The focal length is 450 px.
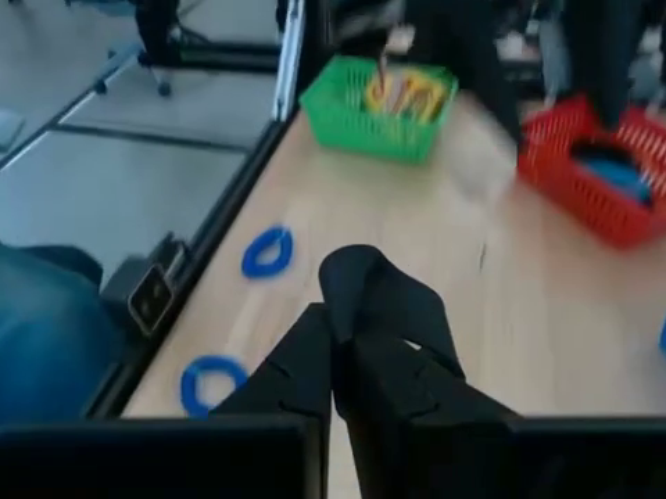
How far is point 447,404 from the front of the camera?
62mm

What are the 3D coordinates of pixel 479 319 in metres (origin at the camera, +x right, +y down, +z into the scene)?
(0.112, 0.054, 0.358)

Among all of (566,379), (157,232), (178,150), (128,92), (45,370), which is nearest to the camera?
(566,379)

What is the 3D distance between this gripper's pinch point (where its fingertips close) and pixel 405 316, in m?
0.02

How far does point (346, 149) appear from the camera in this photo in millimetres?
514

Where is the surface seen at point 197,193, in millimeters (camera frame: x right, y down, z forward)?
(-543, -225, 1762)

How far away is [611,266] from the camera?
39.3 cm

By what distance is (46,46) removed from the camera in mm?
2843

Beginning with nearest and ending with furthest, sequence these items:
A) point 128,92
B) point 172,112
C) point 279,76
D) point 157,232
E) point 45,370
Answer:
point 45,370 → point 279,76 → point 157,232 → point 172,112 → point 128,92

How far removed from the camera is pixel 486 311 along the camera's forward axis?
14.34 inches

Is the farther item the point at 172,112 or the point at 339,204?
the point at 172,112

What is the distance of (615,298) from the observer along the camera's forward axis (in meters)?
0.37

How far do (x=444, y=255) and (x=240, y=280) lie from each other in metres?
0.18

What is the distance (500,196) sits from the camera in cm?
45.8

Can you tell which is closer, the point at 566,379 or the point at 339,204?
the point at 566,379

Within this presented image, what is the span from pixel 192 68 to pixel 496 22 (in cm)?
59.5

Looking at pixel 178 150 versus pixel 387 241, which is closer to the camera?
pixel 387 241

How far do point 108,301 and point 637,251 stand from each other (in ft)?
1.41

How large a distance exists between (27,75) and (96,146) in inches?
42.84

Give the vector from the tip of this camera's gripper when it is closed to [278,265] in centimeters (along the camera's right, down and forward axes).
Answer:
(-5.0, -0.4, 28.1)

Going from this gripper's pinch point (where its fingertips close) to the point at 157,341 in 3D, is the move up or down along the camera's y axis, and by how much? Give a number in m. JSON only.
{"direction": "down", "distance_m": 0.055}

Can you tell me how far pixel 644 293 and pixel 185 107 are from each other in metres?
2.24

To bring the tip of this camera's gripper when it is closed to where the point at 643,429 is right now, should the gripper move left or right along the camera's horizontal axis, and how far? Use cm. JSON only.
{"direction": "right", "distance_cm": 2.3}

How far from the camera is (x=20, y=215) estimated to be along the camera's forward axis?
5.579ft

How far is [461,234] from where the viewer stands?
0.42 metres

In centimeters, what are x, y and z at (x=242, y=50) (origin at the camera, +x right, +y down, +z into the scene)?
(-13.5, -29.5, 65.3)

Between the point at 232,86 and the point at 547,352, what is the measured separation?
2.33 m
